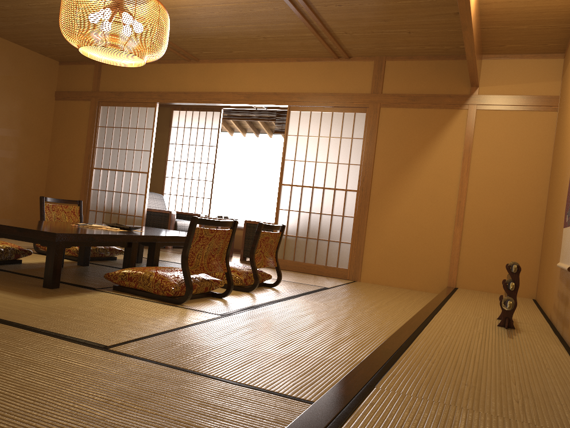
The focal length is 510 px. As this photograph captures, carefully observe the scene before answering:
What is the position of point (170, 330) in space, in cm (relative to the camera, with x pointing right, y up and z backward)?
(-54, -56, -242)

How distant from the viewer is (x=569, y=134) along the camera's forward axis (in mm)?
3793

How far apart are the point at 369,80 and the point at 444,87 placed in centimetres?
81

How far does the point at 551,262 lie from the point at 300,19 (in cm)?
310

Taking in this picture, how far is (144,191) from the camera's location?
10241 mm

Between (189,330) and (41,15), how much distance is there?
4718 millimetres

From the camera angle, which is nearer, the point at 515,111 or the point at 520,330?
the point at 520,330

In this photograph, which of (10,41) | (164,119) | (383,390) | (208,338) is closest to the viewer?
(383,390)

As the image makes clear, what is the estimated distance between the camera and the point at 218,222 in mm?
3257

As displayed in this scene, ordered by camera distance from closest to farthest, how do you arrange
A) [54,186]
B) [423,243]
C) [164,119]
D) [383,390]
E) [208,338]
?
[383,390] → [208,338] → [423,243] → [54,186] → [164,119]

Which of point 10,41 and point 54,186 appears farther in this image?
point 54,186

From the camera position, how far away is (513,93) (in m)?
5.12

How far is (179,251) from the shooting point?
6.90 meters

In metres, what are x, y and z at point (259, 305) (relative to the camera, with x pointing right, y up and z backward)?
(-0.17, -0.61, -3.38)

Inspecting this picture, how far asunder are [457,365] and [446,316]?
125 centimetres

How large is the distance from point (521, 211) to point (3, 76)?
6.50 meters

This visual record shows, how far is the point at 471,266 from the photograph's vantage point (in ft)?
17.0

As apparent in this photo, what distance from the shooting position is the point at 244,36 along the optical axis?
18.1ft

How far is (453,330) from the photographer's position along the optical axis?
275 cm

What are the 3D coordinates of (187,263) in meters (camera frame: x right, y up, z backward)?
(-0.59, -0.30, -3.09)

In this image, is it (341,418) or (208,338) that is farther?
(208,338)

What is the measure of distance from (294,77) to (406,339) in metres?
4.32

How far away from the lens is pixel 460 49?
5.18m
